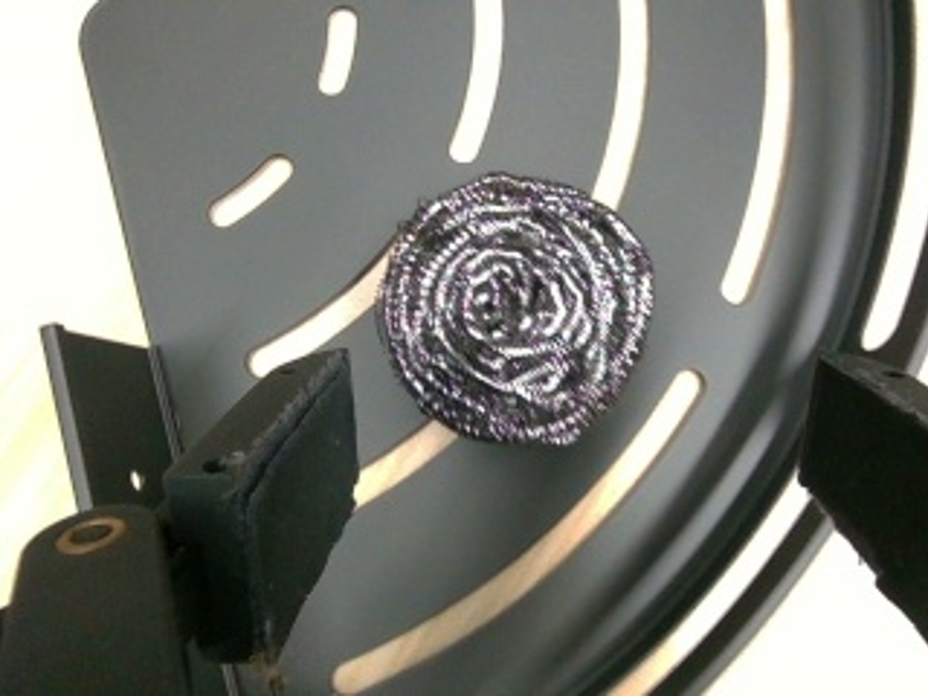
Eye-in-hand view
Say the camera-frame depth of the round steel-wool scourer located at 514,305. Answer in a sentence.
The round steel-wool scourer located at 514,305 appears at a camera distance of 12.2 cm.
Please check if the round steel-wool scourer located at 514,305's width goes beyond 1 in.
yes
